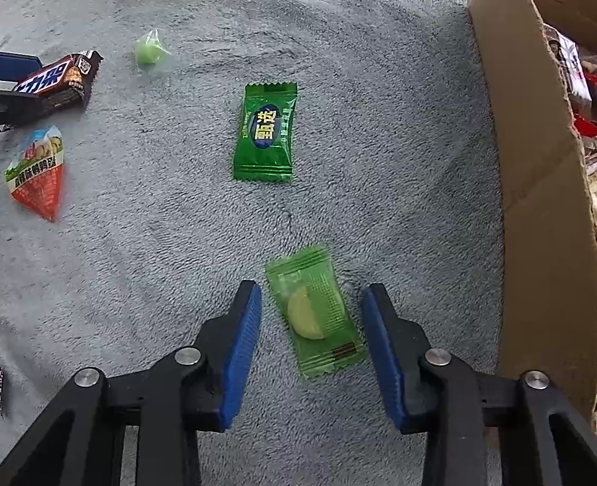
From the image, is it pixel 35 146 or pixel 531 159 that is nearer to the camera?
pixel 531 159

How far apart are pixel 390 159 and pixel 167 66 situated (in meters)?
0.12

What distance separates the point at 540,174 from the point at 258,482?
155mm

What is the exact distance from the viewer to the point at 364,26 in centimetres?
15.6

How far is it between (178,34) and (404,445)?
0.23 m

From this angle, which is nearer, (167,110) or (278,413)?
(278,413)

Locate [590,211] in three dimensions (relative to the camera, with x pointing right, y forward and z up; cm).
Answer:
(7.8, 6.6, 0.6)

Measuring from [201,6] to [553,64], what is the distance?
0.19 meters

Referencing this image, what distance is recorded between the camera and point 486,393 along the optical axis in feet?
0.23

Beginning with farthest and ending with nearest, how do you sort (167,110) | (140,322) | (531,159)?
(167,110) > (140,322) > (531,159)

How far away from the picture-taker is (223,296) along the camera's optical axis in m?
0.13

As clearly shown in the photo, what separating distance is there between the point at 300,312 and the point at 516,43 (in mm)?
140

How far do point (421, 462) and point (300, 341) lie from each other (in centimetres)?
7.2

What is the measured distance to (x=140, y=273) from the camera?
13.0cm

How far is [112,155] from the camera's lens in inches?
5.66

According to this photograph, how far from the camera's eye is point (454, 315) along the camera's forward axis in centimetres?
12.3

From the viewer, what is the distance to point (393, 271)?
12.7cm

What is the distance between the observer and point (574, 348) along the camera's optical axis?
0.224ft

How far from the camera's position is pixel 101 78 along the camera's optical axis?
15.6 centimetres

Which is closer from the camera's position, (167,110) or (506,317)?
(506,317)

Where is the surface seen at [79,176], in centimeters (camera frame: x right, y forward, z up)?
(-10.9, 14.2, 3.0)

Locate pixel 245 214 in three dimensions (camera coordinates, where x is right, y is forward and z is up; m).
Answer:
(-0.021, 0.135, 0.011)

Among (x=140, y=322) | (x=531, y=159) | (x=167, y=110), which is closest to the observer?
(x=531, y=159)
